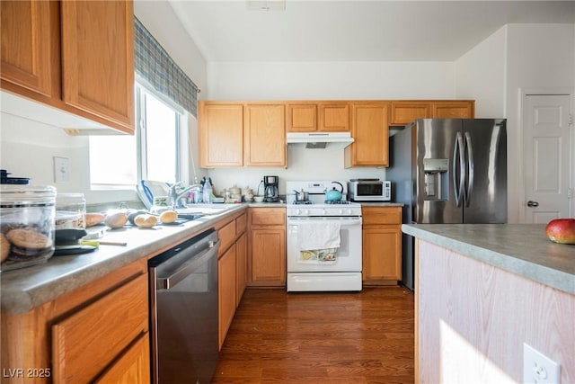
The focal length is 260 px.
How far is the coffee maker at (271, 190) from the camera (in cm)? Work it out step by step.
Edge pixels: (270, 175), (271, 202)
Actual size: about 33.4 cm
Size in the image = sqrt((271 - 270)^2 + (202 - 175)^2) = 27 px
Depth = focal length * actual size / size in the image = 260 * 33.4 / 27 = 321.6 cm
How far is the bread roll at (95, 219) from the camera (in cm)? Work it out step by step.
Edge pixels: (85, 220), (104, 220)
Actual size: about 7.6 cm
Size in the image = 104 - 85 = 19 px
Depth = focal length * actual size / size in the image = 260 * 7.6 / 19 = 104.0 cm
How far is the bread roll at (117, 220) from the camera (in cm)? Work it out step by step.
Edge pixels: (104, 220), (127, 220)
Actual size: about 9.5 cm
Size in the image = 127 - 104 = 23 px
Depth = focal length * actual size / size in the image = 260 * 9.5 / 23 = 107.4 cm
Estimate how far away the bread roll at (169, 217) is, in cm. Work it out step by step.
Edge pixels: (159, 217), (177, 217)
Actual size: about 8.5 cm
Size in the image = 177 - 159 = 18 px
Depth = focal length * actual size / size in the image = 260 * 8.5 / 18 = 122.8 cm
